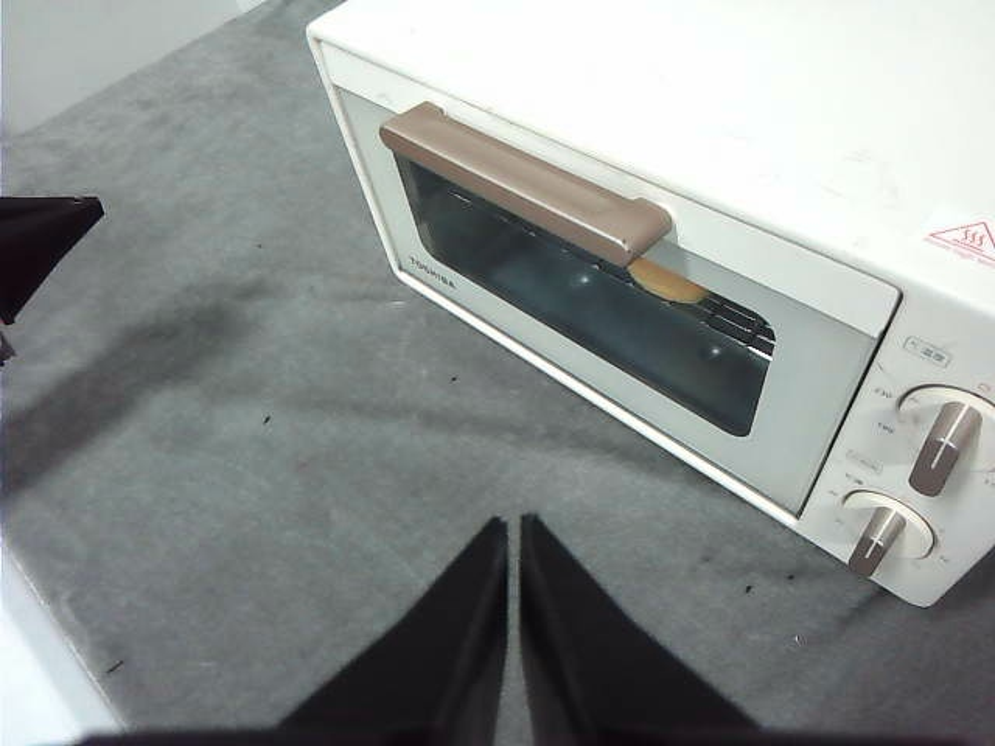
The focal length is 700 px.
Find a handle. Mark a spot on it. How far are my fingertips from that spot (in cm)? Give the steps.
Where the fingertips would meet: pixel (515, 539), depth ~ 12.3 cm
Handle: pixel (613, 226), depth ~ 24.9 cm
Forward = object depth - fingertip depth = 24.9 - 12.3 = 12.6 cm
Right of the fingertips ~ 3.6 cm
Down from the fingertips ~ -8.1 cm
Total distance = sqrt(forward**2 + right**2 + down**2) = sqrt(12.6**2 + 3.6**2 + (-8.1)**2) = 15.4 cm
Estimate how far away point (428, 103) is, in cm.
31.7
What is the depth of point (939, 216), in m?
0.21
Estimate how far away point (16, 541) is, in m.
0.43
